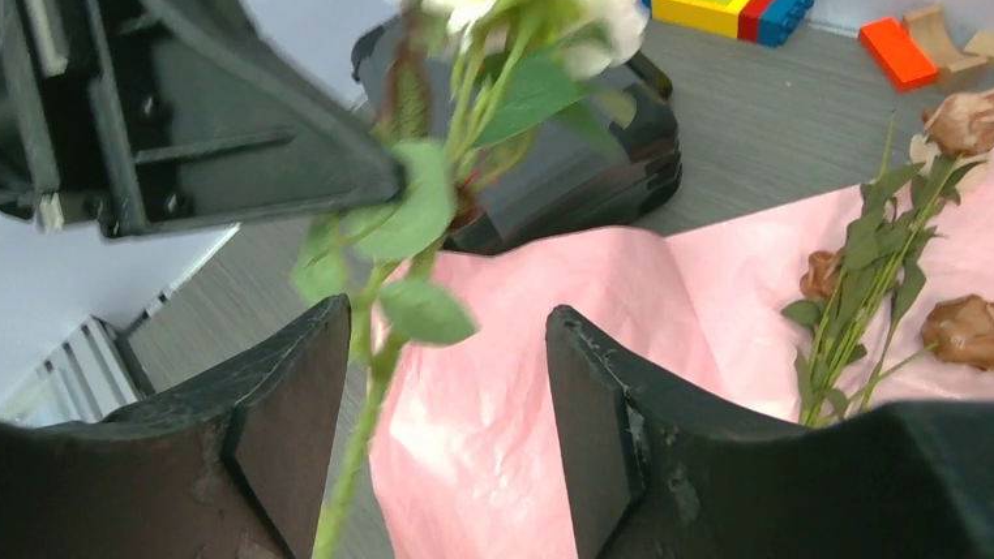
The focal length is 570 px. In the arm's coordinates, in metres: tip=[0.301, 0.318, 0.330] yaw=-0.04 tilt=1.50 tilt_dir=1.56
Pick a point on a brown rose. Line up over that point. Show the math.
Brown rose: at (963, 330)
Spot straight below the gripper: (454, 322)
Offset right in the picture: about 0.226 m
Offset up in the picture: about 0.079 m
Picture right, in the arm's axes = (cos(yaw), sin(yaw)) = (cos(-0.04), sin(-0.04)) = (0.999, -0.040)
Picture up, in the arm's axes = (-sin(yaw), cos(yaw)) = (0.040, 0.999)
Move = offset right * picture right + offset up * picture up = 0.226 * (0.999, -0.040) + 0.079 * (0.040, 0.999) = (0.229, 0.070) m
Target = tip + move = (0.301, 0.318) + (0.229, 0.070) = (0.530, 0.388) m
Distance to move = sqrt(0.229^2 + 0.070^2) = 0.239 m
Already lined up (within 0.02 m)? 0.239 >= 0.02, so no
